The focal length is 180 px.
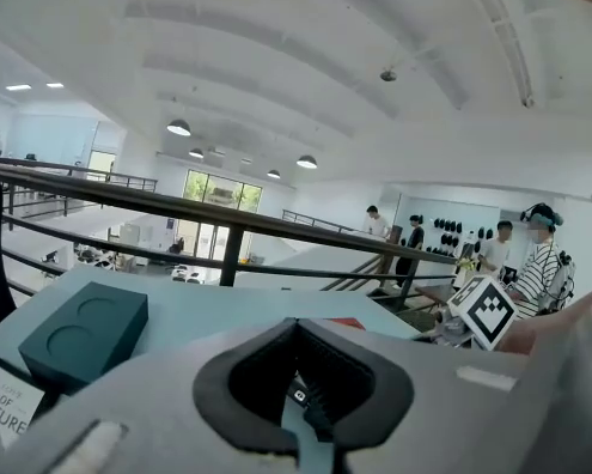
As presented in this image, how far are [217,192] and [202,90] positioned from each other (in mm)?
3196

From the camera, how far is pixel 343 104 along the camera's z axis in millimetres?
3362

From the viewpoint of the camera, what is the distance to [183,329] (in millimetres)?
349

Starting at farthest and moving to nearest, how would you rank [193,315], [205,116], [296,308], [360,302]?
[205,116]
[360,302]
[296,308]
[193,315]

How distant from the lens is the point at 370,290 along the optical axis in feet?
10.996

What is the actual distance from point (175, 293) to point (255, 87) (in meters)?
4.498

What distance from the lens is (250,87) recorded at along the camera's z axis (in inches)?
128.29

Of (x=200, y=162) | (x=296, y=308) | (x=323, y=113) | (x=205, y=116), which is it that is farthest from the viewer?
(x=200, y=162)

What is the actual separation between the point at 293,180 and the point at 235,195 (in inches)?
83.94

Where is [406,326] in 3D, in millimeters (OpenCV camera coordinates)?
(445, 362, 629)

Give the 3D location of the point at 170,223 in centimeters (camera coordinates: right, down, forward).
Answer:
(-476.7, -50.8, 600.4)

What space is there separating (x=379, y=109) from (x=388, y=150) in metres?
1.078

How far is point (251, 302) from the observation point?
0.563 meters

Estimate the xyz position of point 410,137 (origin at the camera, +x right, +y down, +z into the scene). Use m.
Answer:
(2.631, -2.261, 3.408)

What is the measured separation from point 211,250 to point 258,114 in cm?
503.5

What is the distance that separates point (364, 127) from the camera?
12.996ft

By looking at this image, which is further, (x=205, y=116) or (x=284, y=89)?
(x=205, y=116)

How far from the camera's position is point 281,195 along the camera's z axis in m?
6.357

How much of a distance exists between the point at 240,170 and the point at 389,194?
4818mm

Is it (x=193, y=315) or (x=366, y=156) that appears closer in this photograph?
(x=193, y=315)

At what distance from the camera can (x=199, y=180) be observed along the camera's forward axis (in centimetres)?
554.8

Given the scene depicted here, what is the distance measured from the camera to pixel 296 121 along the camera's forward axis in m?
4.324

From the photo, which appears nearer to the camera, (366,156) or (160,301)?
(160,301)
